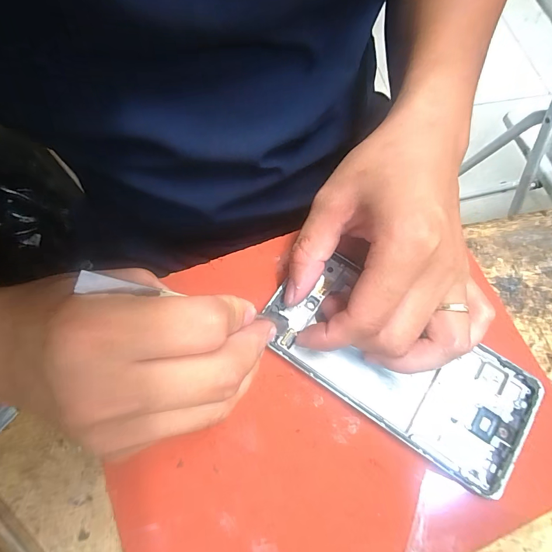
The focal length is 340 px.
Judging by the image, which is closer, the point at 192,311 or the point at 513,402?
the point at 192,311

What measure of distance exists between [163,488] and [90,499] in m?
0.041

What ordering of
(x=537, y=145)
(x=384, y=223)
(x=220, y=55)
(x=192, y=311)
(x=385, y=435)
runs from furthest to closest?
(x=537, y=145) → (x=220, y=55) → (x=385, y=435) → (x=384, y=223) → (x=192, y=311)

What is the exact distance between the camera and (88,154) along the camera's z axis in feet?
0.832

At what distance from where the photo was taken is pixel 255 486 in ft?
0.573

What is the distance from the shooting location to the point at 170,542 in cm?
16.3

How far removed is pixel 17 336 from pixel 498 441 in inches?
9.45

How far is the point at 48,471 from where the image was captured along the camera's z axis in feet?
0.580

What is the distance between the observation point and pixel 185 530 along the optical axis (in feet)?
0.543

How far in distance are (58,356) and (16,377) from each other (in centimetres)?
4.6

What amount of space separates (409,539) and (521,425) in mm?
87

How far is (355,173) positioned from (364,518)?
184 millimetres

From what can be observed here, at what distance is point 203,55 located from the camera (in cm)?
21.9

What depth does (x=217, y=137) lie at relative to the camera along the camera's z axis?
0.256m

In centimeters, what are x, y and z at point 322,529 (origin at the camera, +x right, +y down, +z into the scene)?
(2.4, 13.3, 16.9)

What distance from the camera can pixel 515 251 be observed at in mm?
238

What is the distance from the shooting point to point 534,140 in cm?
62.3

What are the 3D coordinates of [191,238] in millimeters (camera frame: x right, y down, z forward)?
(-90, -39, 362)

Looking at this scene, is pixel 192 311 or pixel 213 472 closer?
pixel 192 311

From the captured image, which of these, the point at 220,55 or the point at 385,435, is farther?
the point at 220,55

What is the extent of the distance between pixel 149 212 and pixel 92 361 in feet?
0.758

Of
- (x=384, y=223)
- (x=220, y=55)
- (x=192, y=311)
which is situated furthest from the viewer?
(x=220, y=55)

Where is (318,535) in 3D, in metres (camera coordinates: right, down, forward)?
(0.022, 0.135, 0.168)
